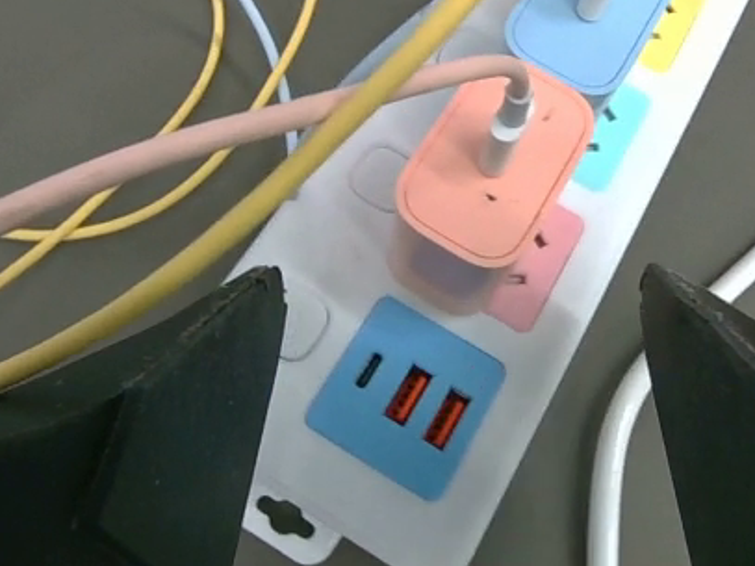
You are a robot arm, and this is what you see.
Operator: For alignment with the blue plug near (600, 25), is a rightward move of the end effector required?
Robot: Yes.
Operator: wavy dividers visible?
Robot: No.
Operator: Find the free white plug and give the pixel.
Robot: I don't see a free white plug.
